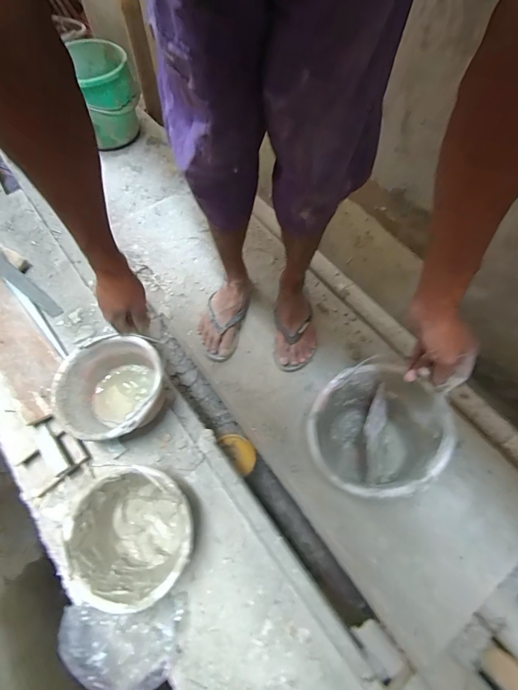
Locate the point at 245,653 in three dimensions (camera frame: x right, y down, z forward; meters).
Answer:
(-0.028, 0.630, 0.712)

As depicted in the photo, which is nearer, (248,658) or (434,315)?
(434,315)

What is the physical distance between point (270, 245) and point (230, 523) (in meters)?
0.733

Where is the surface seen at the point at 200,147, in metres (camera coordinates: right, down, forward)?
(-0.089, -0.302, 0.534)

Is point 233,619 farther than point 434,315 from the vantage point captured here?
Yes

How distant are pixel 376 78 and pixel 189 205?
651mm

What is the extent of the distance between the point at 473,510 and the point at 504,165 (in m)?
0.681

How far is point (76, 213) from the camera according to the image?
406 mm

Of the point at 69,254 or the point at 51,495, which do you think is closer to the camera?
the point at 51,495

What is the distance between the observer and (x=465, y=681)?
61.4cm

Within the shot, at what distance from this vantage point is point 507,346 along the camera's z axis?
3.107 feet

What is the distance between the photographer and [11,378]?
2.659 feet

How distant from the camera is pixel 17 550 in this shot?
81.8 centimetres

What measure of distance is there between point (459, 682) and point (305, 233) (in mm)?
842

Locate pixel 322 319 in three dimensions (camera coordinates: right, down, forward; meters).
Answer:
(0.165, -0.066, 0.908)

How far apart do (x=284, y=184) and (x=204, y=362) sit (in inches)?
17.88

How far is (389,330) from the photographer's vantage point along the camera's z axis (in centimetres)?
104.0

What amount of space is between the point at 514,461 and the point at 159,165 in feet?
4.288

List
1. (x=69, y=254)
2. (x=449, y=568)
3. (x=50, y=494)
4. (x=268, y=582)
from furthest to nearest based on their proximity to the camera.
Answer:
1. (x=69, y=254)
2. (x=50, y=494)
3. (x=268, y=582)
4. (x=449, y=568)

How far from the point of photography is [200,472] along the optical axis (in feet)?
2.761

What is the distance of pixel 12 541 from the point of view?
827 millimetres

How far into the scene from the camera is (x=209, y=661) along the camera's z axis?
0.703 meters

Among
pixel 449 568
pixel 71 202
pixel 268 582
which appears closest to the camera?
pixel 71 202
